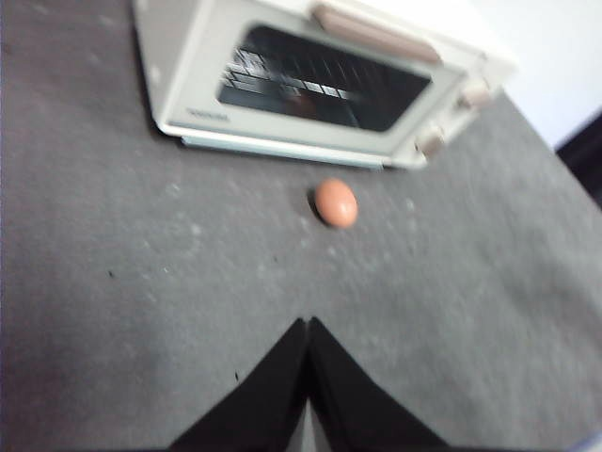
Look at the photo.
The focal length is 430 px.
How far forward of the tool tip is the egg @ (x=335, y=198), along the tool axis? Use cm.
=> Roughly 34.2 cm.
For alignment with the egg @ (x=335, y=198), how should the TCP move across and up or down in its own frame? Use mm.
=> The gripper should go 29 mm right and 63 mm down.
